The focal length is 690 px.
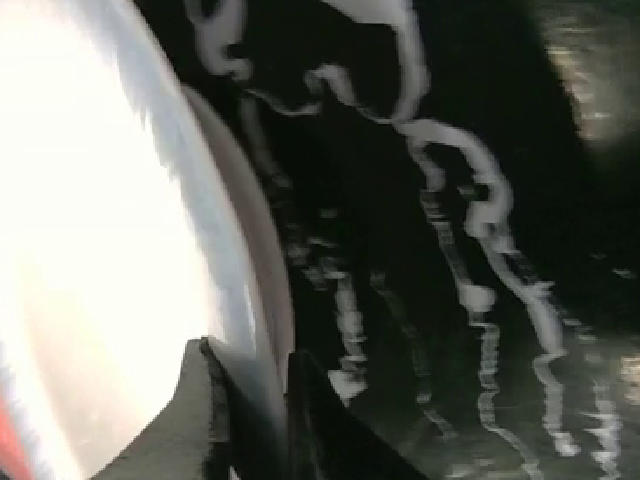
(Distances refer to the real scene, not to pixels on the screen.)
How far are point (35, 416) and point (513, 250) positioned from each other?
190 mm

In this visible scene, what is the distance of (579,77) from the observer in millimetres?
125

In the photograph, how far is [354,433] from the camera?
0.092 metres

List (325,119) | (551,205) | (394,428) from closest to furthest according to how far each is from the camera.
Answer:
(551,205) < (325,119) < (394,428)

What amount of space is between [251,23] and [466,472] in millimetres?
126

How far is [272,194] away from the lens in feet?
0.610

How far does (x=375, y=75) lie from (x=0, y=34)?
0.359ft

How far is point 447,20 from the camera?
137 mm

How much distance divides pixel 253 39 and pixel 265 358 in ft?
0.298

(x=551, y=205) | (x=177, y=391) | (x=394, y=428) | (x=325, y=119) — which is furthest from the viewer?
(x=394, y=428)

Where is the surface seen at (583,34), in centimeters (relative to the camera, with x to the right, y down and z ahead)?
(4.5, -3.6, 12.2)

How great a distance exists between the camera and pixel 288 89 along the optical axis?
170 millimetres

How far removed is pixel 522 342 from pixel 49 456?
18.2 cm

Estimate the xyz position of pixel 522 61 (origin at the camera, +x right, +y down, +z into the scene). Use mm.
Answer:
(38, -33, 131)

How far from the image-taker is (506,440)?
164mm

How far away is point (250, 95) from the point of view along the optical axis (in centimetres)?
17.9

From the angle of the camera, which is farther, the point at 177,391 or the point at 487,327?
the point at 487,327

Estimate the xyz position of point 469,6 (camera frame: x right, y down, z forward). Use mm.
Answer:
(28, -44, 133)

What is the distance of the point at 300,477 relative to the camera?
0.093 m

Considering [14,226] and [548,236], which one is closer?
[548,236]

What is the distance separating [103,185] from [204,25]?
51mm

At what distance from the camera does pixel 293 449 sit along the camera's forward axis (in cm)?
10.0

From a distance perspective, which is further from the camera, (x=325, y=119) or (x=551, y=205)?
(x=325, y=119)
